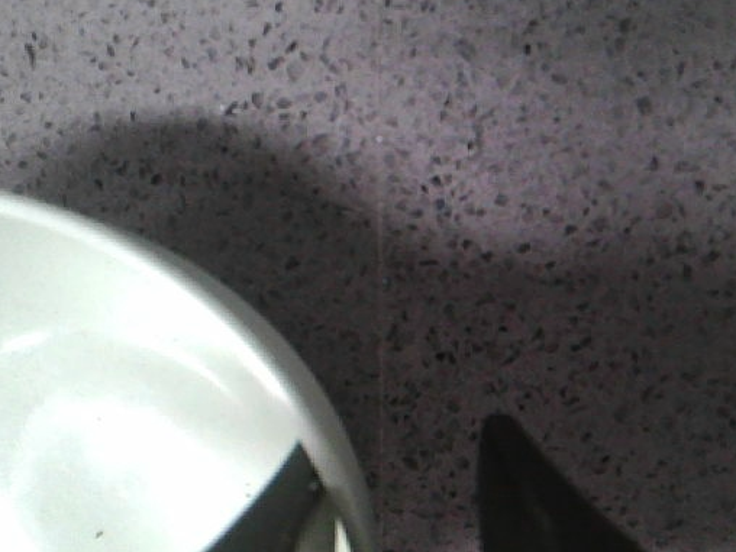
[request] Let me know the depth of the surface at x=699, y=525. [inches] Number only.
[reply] 5.7
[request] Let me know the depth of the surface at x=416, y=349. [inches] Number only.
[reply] 5.9
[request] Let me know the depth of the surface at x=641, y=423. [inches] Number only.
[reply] 5.7
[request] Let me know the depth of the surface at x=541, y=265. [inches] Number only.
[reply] 5.7
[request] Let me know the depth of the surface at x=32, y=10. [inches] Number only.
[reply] 6.2
